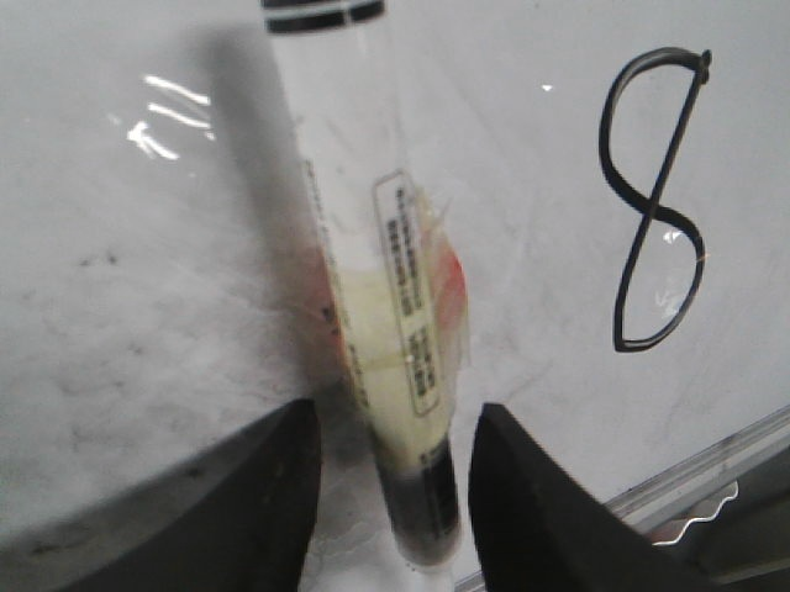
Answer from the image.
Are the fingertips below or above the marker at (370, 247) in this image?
below
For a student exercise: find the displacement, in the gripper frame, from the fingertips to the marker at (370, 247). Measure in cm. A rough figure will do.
0 centimetres to the left, 4 centimetres up and 1 centimetre back
